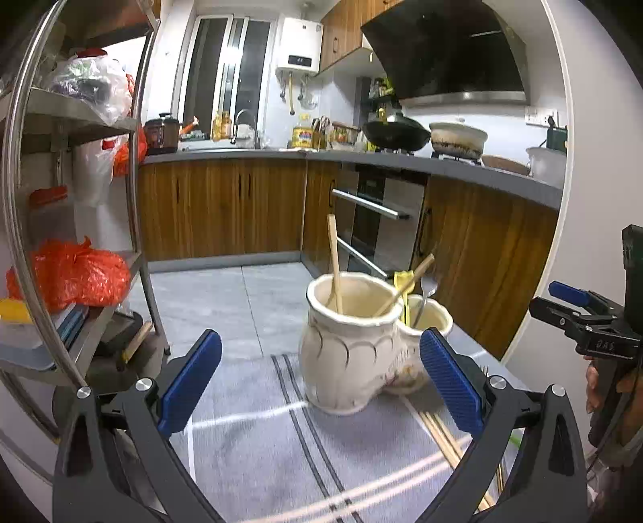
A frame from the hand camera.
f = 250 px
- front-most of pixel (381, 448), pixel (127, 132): pixel (381, 448)
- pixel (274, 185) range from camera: 60 inches
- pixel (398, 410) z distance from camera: 9 inches
